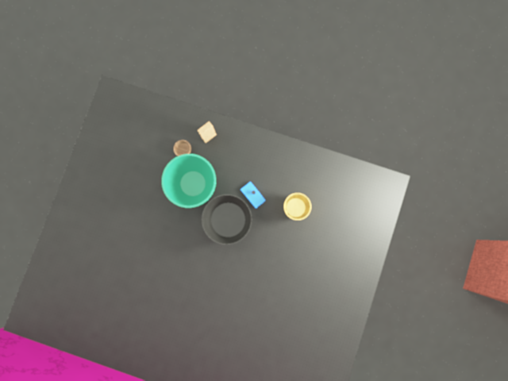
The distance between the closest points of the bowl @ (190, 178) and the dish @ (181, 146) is 2.4 centimeters.
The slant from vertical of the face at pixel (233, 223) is 90°.
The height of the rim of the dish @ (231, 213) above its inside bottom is 5.5 centimeters.
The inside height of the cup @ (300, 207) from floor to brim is 5.2 centimeters.
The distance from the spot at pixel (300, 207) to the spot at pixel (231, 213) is 21.0 centimeters.
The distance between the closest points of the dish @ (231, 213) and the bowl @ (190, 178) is 0.7 centimeters.
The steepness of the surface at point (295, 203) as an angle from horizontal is 1°.
